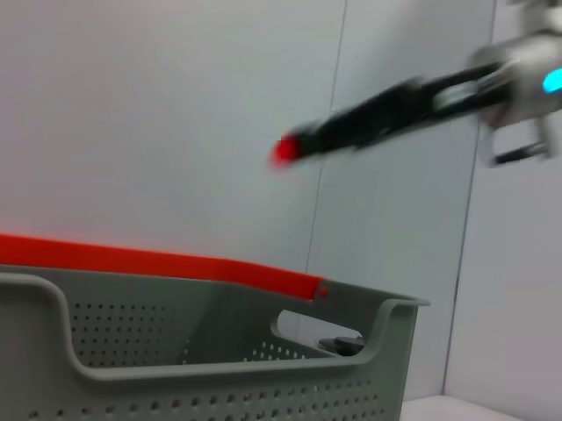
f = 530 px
Operator: depth check: the bin at pixel (219, 369) vs pixel (111, 112), which is farther
Robot: Pixel (111, 112)
Operator: How far is pixel (444, 369) away from the bin at pixel (219, 369)? Round it.
Robot: 77 cm
Operator: Quick one: depth of pixel (104, 341)? Round it.
Robot: 48 cm
Operator: Guess how far pixel (132, 195) is from the lens. Round it.
Robot: 51 cm
Operator: Need to know how much deeper pixel (495, 231) is than pixel (70, 395). Round it.
Robot: 69 cm
Operator: Is the separation between pixel (546, 281) and the camera under 54 cm?
Robot: No
Operator: Work out how far pixel (444, 369) is from the camera's viewpoint. Round it.
Robot: 93 cm
